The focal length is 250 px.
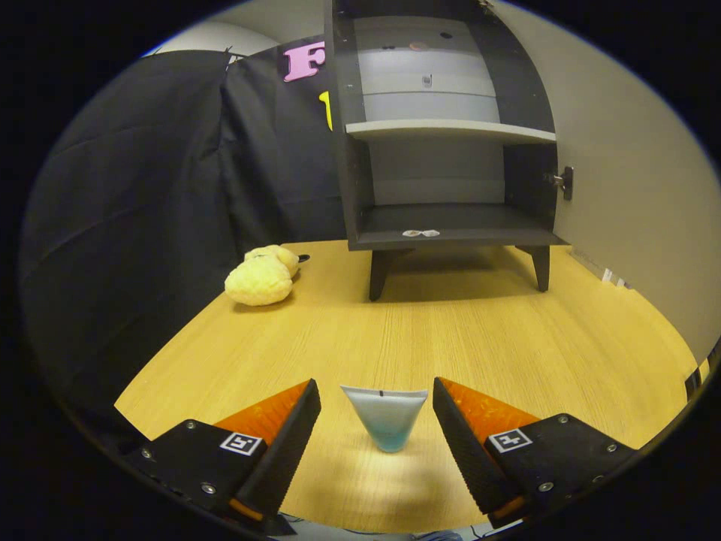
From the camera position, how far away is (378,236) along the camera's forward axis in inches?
14.07

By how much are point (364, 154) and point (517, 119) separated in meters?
0.36

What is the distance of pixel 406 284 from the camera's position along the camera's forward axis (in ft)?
1.47

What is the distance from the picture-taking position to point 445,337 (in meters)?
0.30

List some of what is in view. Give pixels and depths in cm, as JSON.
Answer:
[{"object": "wooden table", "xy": [493, 339], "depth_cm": 28.2}]

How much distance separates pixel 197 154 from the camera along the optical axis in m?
0.71

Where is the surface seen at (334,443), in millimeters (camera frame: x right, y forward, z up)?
(-30, 181, -191)

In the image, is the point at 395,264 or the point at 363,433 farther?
the point at 395,264

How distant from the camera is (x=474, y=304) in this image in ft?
1.18

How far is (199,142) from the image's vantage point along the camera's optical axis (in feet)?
2.29

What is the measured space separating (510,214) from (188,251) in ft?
3.27

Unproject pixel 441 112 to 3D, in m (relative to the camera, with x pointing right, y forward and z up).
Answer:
(0.189, 0.462, 0.452)

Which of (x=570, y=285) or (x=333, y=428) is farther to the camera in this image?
(x=570, y=285)

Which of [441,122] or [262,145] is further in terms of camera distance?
[262,145]

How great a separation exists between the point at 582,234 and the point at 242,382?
502 mm

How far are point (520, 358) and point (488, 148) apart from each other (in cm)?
53.3

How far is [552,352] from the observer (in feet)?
0.76

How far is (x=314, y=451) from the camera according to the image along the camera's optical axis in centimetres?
17.3
